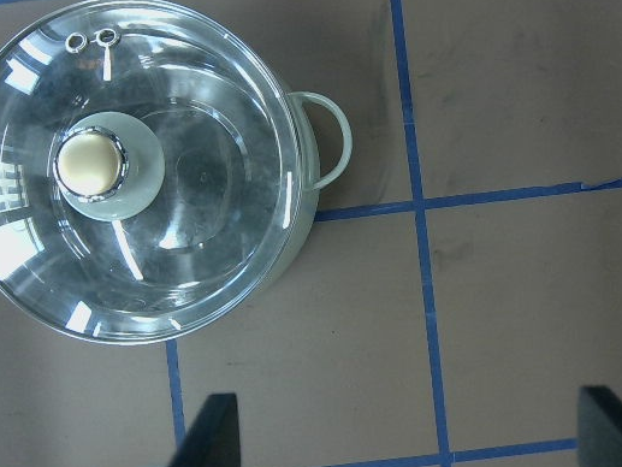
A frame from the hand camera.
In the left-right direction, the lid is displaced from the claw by 15.1 cm left.
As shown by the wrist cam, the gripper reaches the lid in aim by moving up.
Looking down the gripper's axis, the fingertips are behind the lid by 19.0 cm.
